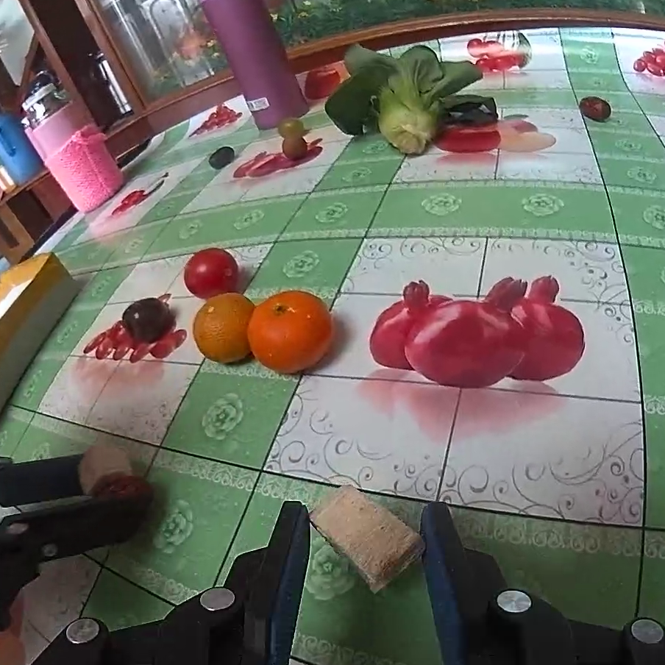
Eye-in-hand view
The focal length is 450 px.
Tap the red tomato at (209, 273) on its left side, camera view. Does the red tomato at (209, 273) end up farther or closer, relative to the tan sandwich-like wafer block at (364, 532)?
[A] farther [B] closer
B
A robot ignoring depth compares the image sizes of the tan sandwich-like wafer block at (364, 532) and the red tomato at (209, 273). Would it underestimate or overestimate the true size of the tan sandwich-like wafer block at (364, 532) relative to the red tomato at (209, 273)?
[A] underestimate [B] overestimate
B
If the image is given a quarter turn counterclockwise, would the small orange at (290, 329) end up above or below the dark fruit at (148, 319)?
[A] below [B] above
B
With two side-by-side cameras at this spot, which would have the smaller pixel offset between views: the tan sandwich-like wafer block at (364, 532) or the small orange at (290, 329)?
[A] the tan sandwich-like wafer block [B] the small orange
B
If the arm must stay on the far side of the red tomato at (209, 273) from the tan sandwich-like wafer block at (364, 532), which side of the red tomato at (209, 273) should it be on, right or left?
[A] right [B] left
B
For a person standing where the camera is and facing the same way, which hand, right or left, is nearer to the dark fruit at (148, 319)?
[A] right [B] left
B
